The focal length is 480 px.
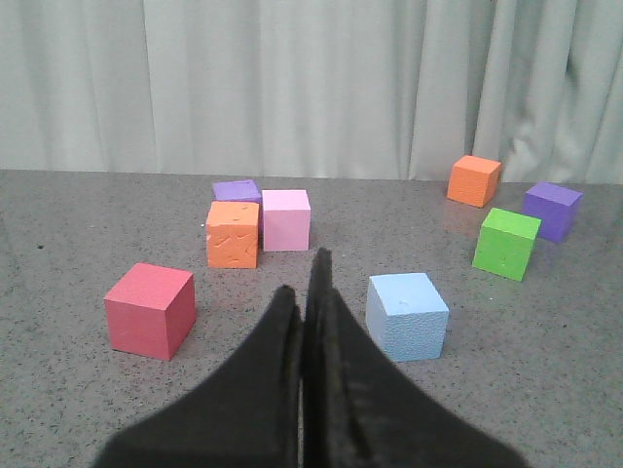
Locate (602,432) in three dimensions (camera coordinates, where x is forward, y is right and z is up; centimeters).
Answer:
(39.9, 24.1, -18.3)

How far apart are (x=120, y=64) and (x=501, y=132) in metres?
0.646

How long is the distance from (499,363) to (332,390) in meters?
0.446

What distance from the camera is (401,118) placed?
2.673 feet

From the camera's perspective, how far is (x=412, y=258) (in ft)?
2.047

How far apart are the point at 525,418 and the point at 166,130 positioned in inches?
25.97

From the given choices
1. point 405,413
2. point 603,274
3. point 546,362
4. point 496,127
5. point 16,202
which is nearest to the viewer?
point 405,413

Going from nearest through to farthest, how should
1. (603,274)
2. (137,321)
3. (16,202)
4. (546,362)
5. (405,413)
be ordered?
(405,413)
(137,321)
(546,362)
(603,274)
(16,202)

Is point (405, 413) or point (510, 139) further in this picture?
point (510, 139)

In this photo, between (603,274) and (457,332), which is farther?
(603,274)

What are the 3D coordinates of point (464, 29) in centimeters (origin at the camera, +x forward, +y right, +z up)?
(74.8, 23.7, 28.3)

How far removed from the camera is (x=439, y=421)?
0.205ft

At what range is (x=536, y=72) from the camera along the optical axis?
0.791m

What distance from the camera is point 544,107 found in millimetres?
810

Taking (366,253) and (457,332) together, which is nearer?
(457,332)

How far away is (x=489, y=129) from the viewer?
2.688ft

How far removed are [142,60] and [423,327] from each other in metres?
0.595

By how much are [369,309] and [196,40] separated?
507 mm

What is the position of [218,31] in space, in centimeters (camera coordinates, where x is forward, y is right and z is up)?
(74.3, -14.5, 27.9)

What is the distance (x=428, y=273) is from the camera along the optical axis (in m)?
0.596

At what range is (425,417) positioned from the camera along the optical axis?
6.3 cm

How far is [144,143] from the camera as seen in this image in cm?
81.5

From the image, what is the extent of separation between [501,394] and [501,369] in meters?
0.033
